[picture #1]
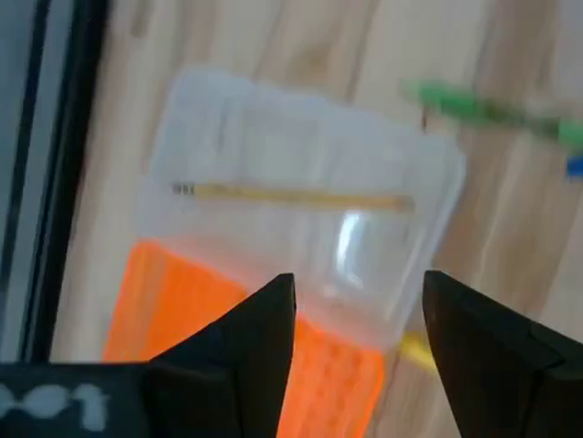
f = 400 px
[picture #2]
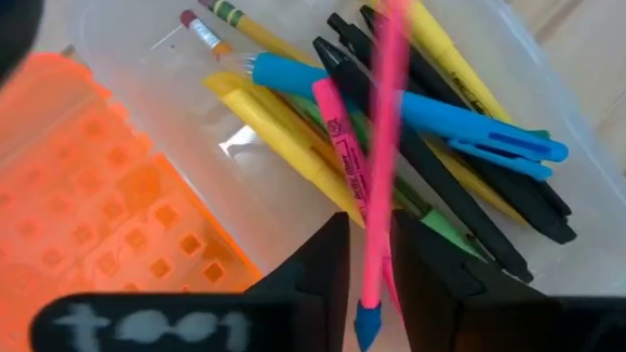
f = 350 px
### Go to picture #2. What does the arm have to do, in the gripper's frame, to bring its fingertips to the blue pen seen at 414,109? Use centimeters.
right 2 centimeters, up 3 centimeters and forward 4 centimeters

